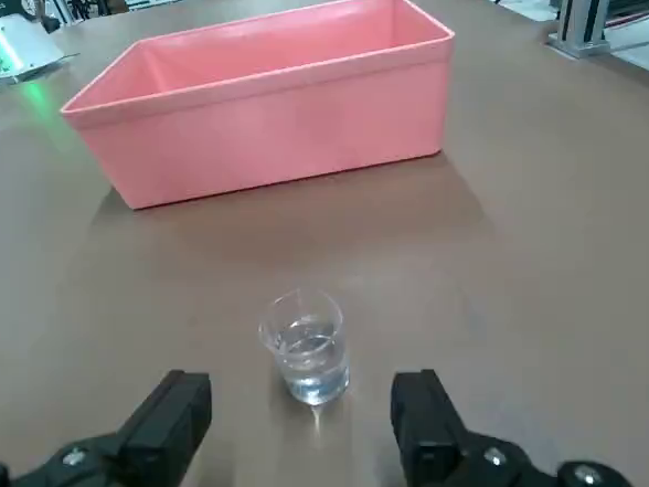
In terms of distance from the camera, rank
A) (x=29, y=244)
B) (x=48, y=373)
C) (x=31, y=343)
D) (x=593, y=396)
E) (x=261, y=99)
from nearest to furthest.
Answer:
(x=593, y=396) < (x=48, y=373) < (x=31, y=343) < (x=261, y=99) < (x=29, y=244)

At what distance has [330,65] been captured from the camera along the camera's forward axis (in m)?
0.326

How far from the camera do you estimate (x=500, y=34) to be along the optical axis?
651 mm

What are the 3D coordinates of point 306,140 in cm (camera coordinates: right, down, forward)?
(-1.6, -8.8, 36.9)

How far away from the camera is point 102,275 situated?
33.5 centimetres

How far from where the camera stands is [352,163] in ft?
1.281

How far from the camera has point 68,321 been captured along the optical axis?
0.300 metres

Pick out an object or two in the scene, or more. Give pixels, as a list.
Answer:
- tiny clear glass beaker [304, 346]

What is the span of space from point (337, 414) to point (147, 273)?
193mm

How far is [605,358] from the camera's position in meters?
0.211

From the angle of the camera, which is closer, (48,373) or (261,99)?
(48,373)

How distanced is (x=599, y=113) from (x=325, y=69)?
0.917 feet

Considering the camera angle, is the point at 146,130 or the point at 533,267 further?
the point at 146,130

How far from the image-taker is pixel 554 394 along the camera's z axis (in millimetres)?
201

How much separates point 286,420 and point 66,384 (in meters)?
0.142

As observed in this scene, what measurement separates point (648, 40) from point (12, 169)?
2.729 feet

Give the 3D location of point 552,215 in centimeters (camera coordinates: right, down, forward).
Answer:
(16.4, -2.0, 30.2)

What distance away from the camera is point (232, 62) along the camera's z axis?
1.777 feet
